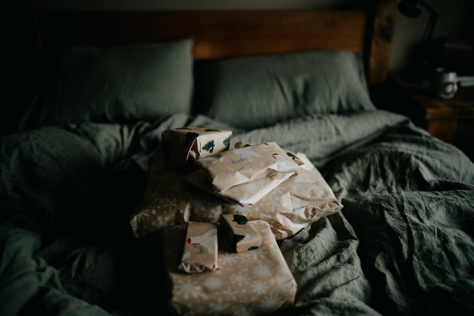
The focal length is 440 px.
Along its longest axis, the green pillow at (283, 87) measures 0.59 m.
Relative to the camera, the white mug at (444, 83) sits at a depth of 1.55 m.
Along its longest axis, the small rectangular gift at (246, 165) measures 0.19 m.
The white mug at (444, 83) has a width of 0.10 m.
